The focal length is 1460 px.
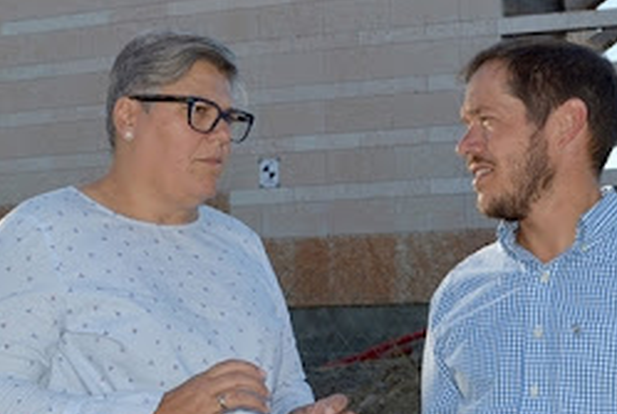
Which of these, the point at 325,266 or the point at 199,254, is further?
the point at 325,266

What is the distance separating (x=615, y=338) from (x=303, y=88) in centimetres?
1678

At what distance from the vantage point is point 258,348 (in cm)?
274

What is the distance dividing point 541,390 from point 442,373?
31 cm

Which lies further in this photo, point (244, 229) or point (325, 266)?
point (325, 266)

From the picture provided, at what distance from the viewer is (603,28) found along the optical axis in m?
18.8

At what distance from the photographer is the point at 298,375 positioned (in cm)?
291

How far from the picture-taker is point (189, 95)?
2723 mm

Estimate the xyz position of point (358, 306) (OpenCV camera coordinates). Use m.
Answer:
(0.64, 1.28, 18.85)

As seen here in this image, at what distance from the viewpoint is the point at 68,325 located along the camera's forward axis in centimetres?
254

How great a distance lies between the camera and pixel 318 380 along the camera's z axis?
15.0 m

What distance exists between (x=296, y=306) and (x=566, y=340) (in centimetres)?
1646

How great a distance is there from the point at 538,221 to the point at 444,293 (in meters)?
0.28

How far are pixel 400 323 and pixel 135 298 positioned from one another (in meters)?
16.3

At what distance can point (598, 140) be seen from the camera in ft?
9.03

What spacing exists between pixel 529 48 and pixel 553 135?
0.56 feet

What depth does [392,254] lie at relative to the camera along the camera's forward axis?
1864 cm

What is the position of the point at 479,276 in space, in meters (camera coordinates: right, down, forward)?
(0.33, 0.13, 2.84)

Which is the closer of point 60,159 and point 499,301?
point 499,301

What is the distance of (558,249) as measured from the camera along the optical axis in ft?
8.96

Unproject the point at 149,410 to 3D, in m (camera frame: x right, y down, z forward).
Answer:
(-0.26, 0.33, 2.38)
